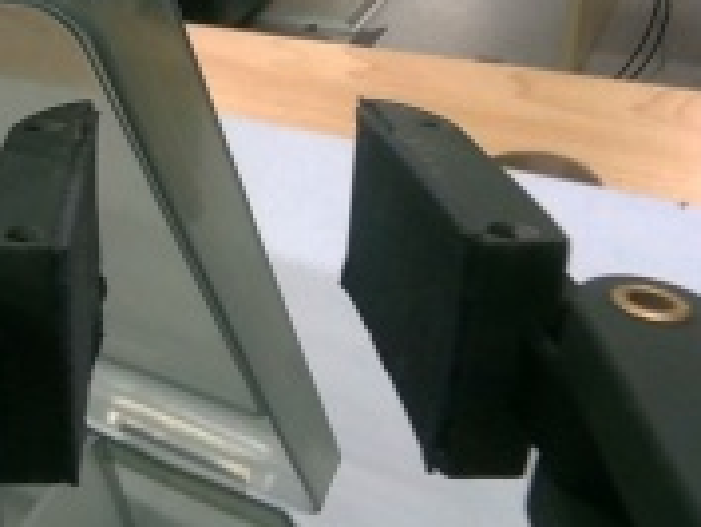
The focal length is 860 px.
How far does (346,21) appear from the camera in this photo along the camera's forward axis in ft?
6.06

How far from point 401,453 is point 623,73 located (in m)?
1.48

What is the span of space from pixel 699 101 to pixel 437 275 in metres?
0.33

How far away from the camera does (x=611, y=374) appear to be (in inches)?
2.82

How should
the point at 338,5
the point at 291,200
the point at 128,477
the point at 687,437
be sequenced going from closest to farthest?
the point at 687,437, the point at 128,477, the point at 291,200, the point at 338,5

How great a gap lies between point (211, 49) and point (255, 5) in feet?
5.03

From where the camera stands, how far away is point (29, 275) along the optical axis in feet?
0.21

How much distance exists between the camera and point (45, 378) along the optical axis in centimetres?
7.0

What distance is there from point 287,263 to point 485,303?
207 millimetres

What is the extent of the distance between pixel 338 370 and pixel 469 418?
0.550 feet

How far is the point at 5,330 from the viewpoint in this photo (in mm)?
67

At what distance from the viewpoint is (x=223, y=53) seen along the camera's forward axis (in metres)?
0.43

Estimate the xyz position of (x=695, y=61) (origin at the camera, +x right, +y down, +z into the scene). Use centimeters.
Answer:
(60.0, -36.5, 167.1)

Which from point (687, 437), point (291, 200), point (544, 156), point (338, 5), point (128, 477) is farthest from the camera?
point (338, 5)

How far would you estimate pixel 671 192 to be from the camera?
1.118 feet

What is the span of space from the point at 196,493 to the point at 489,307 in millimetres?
119

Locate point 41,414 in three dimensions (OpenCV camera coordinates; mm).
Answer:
(-26, 13, 71)

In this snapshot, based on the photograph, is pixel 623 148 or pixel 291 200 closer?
pixel 291 200

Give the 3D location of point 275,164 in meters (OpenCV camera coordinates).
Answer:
(-0.029, -0.037, 0.325)

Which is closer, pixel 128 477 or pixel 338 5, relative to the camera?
pixel 128 477

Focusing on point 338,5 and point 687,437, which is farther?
point 338,5

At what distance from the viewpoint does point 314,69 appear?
0.42m

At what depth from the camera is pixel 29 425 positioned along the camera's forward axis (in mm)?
72
